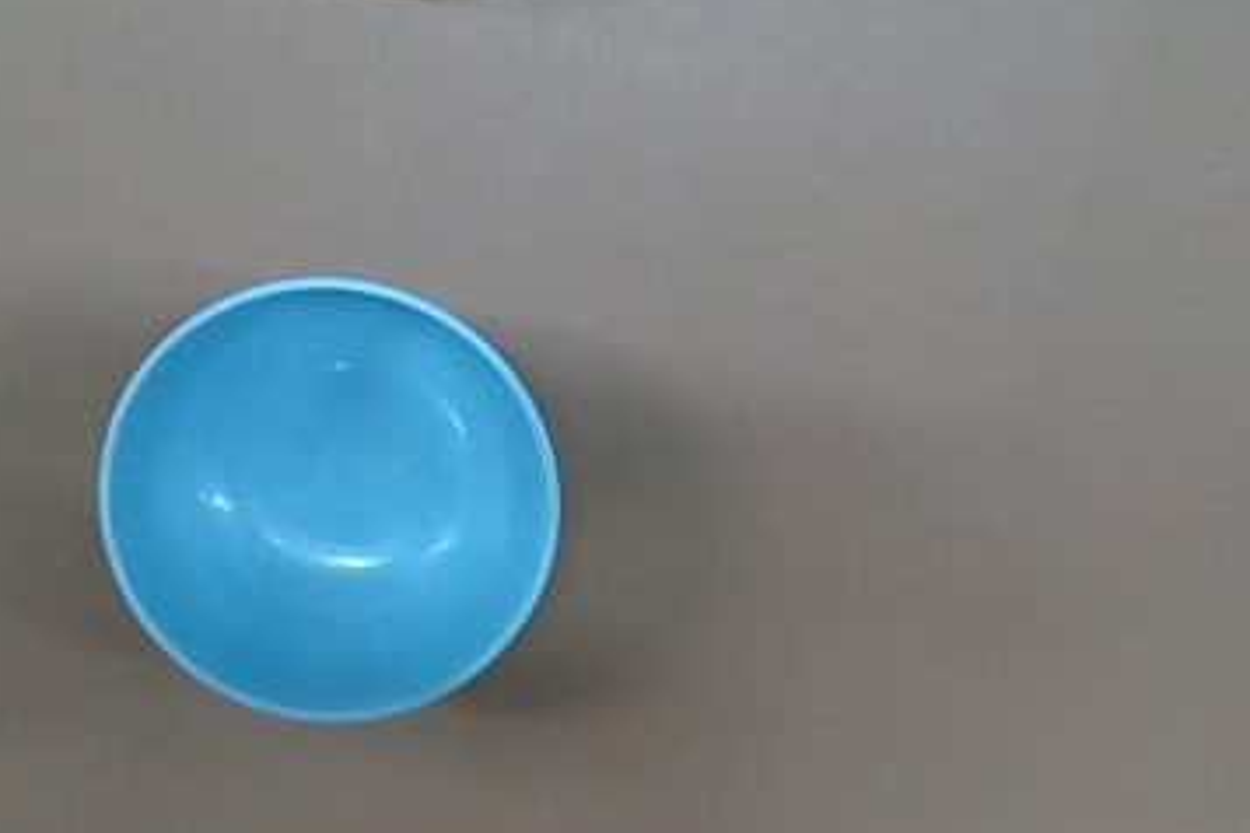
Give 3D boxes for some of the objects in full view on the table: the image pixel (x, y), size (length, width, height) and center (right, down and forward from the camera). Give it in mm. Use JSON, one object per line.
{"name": "blue bowl", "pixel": [320, 498], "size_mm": [133, 129, 51], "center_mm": [-89, 22, 419]}

